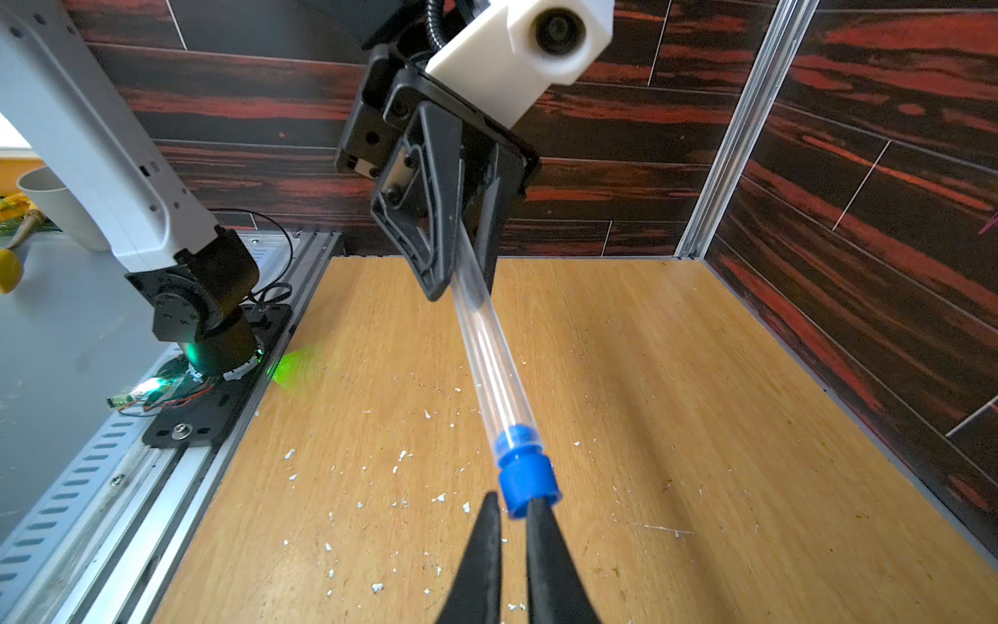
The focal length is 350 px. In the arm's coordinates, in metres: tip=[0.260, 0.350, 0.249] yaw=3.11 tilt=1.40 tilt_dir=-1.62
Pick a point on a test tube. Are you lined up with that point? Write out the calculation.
Test tube: at (528, 482)
Spot straight below the gripper: (507, 508)
Offset right in the picture ≈ 0.005 m
Offset up in the picture ≈ 0.001 m
Picture right, in the arm's axes = (cos(yaw), sin(yaw)) = (cos(3.11), sin(3.11)) = (-1.000, 0.032)
Picture up, in the arm's axes = (-sin(yaw), cos(yaw)) = (-0.032, -1.000)
Move = offset right * picture right + offset up * picture up = 0.005 * (-1.000, 0.032) + 0.001 * (-0.032, -1.000) = (-0.005, -0.001) m
Goal = tip + move = (0.260, 0.350) + (-0.005, -0.001) = (0.255, 0.349) m
Length of the move = sqrt((-0.005)^2 + (-0.001)^2) = 0.005 m
Lined up (within 0.02 m)? 0.005 < 0.02, so yes
